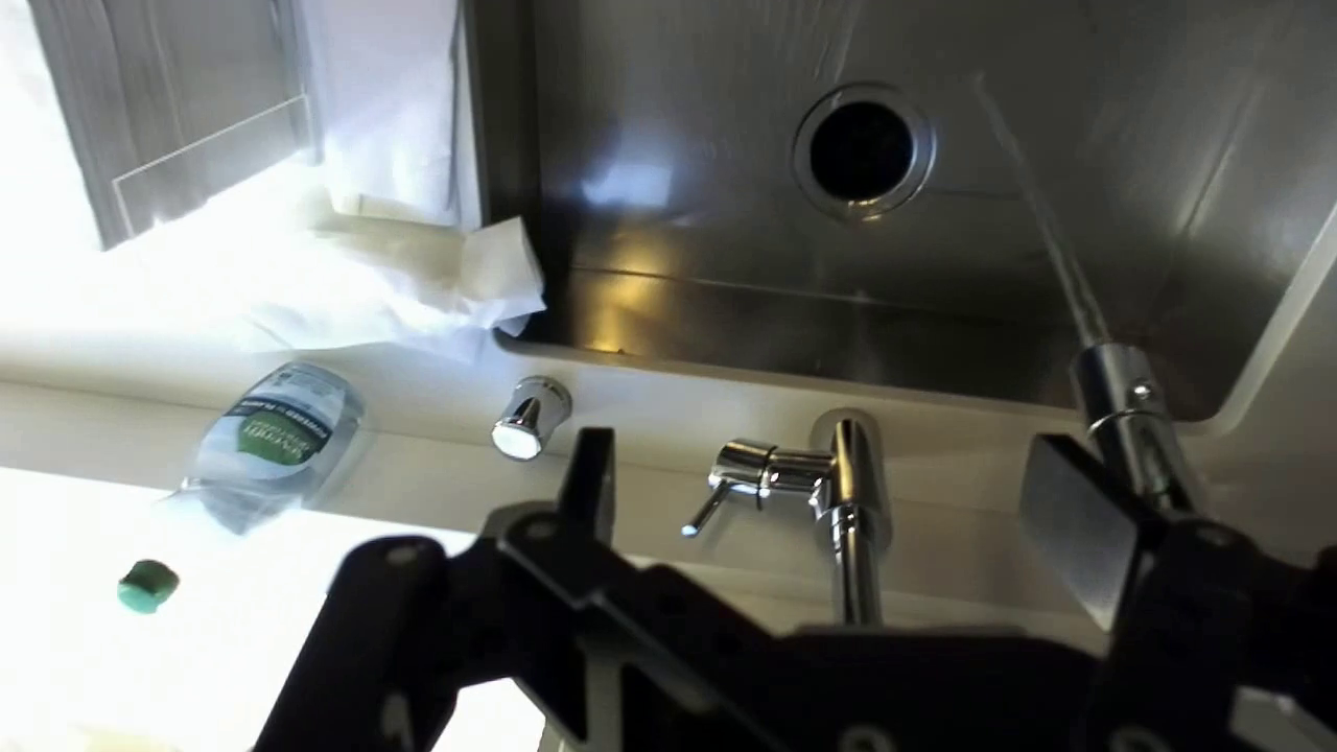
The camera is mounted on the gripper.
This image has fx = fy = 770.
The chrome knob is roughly 1.7 inches across.
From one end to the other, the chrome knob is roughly 2.9 inches.
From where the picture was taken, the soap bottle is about 22.2 inches away.
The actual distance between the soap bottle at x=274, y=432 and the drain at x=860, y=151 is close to 20.5 inches.
